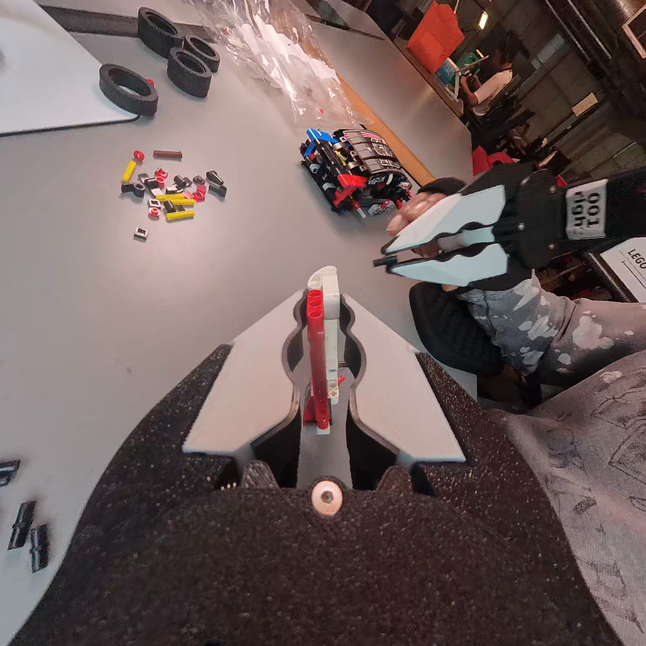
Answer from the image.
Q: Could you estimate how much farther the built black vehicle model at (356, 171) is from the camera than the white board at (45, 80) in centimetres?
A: 14
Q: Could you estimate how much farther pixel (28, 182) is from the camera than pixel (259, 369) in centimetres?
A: 9
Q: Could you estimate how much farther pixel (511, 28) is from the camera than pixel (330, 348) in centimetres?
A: 399
